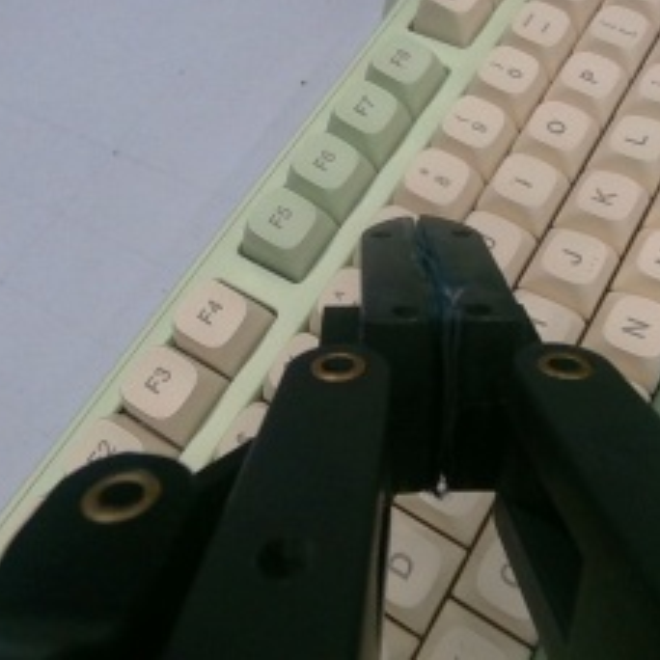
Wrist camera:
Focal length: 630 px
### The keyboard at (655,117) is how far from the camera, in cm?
approximately 15.8 cm

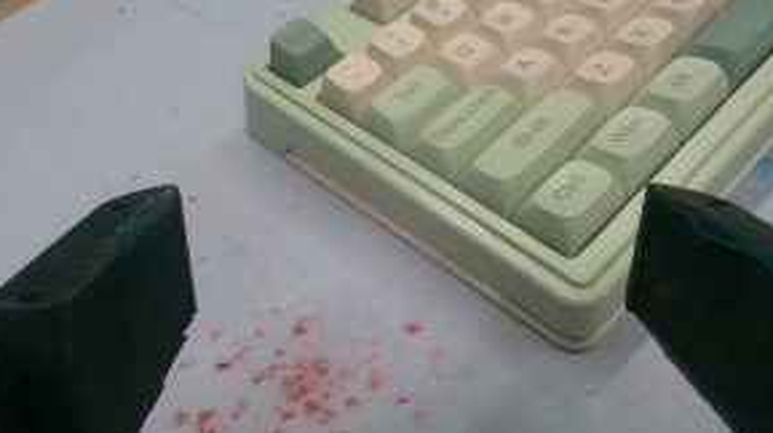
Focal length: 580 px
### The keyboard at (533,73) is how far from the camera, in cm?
approximately 16.2 cm

